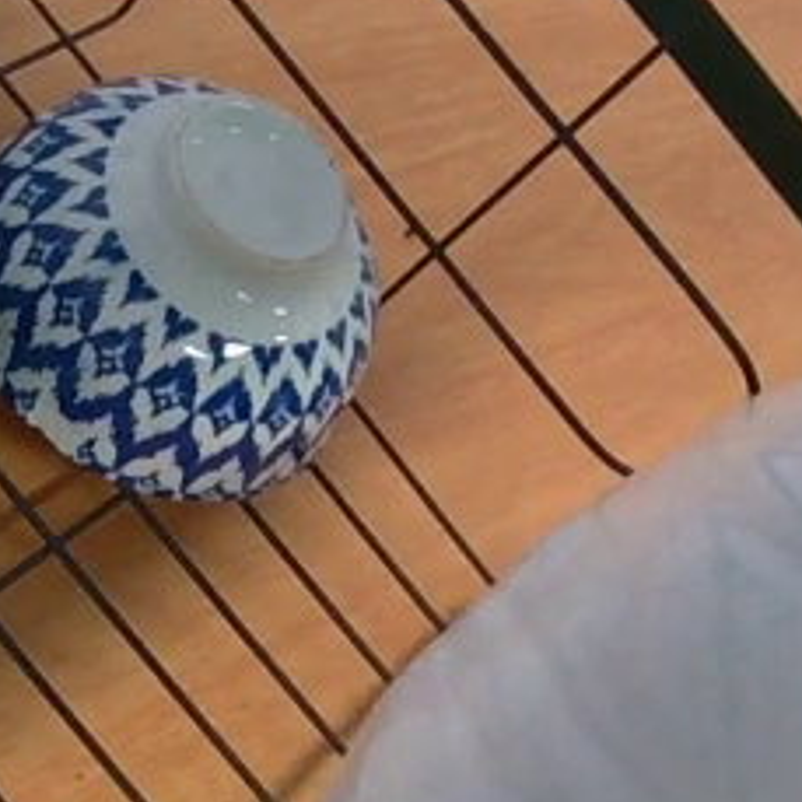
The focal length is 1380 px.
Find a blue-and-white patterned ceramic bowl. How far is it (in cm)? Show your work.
Pixel: (159, 246)
Edges: (116, 81), (232, 499)
Size in pixels = √((232 - 116)² + (499 - 81)²) = 434 px
True size ≈ 10.7 cm
Depth = focal length · true size / size in pixels = 1380 · 10.7 / 434 = 34.0 cm
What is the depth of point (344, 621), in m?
0.384
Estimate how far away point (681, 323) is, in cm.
52.9
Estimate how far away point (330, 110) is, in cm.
46.0
